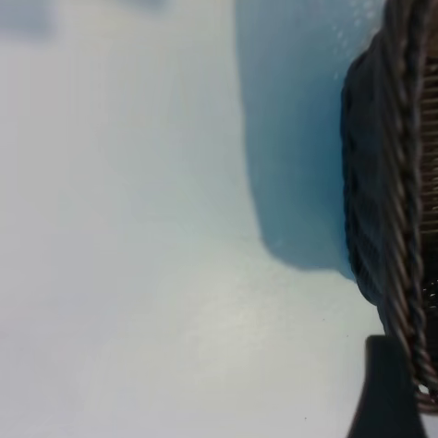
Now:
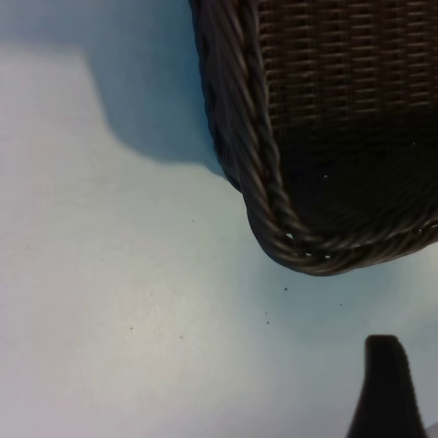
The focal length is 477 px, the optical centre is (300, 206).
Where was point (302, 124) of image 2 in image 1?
[429, 236]
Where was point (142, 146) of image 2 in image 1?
[289, 259]
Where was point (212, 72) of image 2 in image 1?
[361, 211]
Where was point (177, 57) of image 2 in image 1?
[325, 182]
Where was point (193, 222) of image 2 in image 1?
[323, 319]
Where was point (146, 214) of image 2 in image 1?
[285, 315]
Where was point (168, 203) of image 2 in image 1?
[304, 305]
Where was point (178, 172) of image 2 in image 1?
[315, 278]
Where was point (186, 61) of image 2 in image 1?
[332, 185]
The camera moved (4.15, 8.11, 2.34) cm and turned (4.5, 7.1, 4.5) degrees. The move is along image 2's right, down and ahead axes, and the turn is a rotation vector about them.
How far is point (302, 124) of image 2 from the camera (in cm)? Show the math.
Match in image 1: (429, 236)
Lens distortion: small
With the camera's turn undone = (429, 236) rotated by (-4.5, -7.1, -4.5) degrees = (371, 265)
Parallax in y = 265 - 124 = 141 px
Pixels from centre = 265 - 206 = 59 px
Depth = (focal length · move down - pixels from centre · move ahead) / parallax = (477 · 8.11 - 59 · 2.34) / 141 = (3868.47 - 138.06) / 141 = 3730.41 / 141 = 26.5 cm
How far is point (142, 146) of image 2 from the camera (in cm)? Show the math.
Match in image 1: (289, 259)
Lens distortion: small
With the camera's turn undone = (289, 259) rotated by (-4.5, -7.1, -4.5) degrees = (235, 301)
Parallax in y = 301 - 146 = 155 px
Pixels from centre = 301 - 206 = 95 px
Depth = (focal length · move down - pixels from centre · move ahead) / parallax = (477 · 8.11 - 95 · 2.34) / 155 = (3868.47 - 222.3) / 155 = 3646.17 / 155 = 23.5 cm
